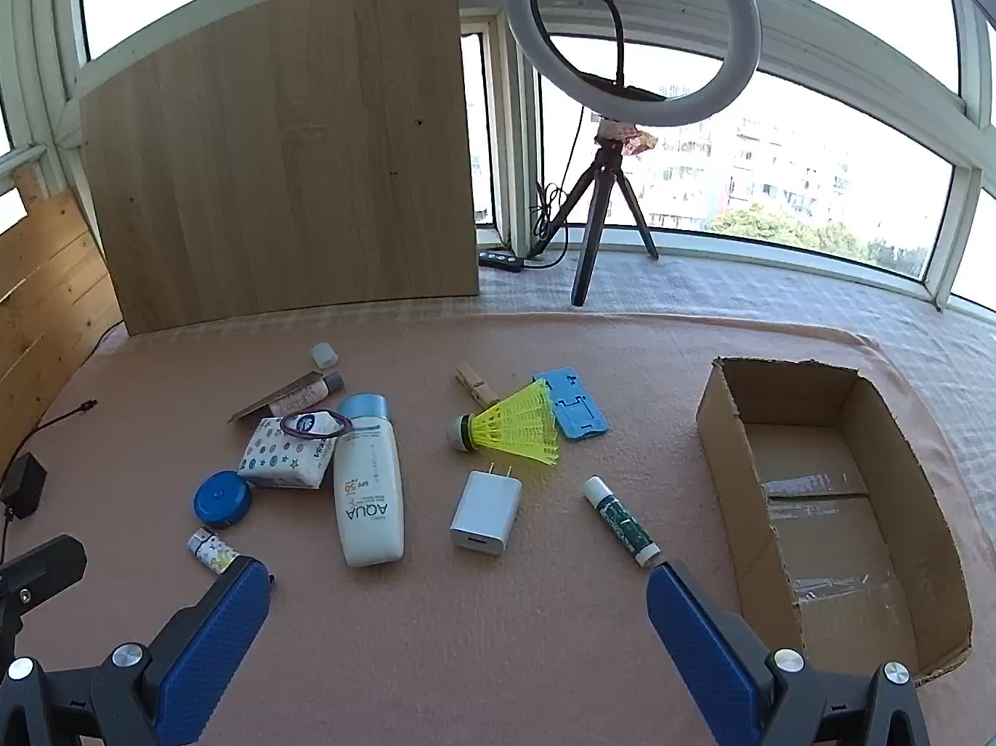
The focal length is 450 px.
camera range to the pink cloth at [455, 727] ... 20.1 centimeters.
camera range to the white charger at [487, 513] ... 27.0 centimeters.
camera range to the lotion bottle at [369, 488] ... 28.7 centimeters.
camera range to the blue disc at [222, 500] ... 30.5 centimeters.
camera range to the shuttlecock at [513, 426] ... 29.5 centimeters.
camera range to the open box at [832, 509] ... 24.9 centimeters.
